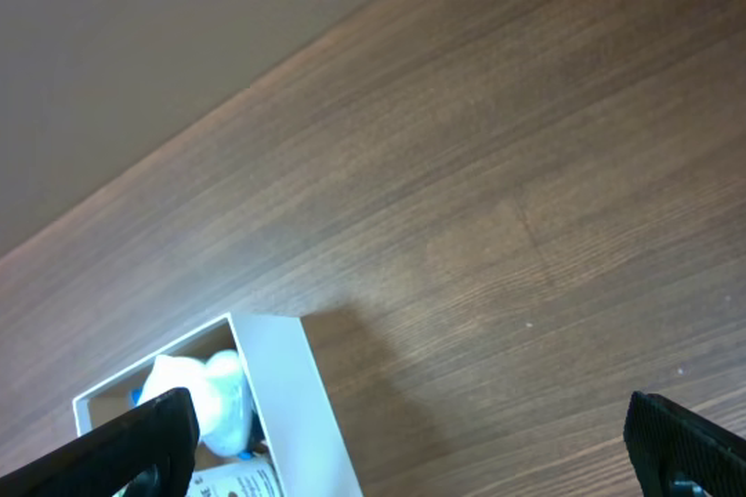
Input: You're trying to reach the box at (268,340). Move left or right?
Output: left
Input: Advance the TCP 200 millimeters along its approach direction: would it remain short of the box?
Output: yes
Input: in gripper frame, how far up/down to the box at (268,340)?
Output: down by 165 millimeters
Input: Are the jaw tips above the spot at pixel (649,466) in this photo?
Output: yes
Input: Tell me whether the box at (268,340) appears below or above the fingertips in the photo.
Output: above
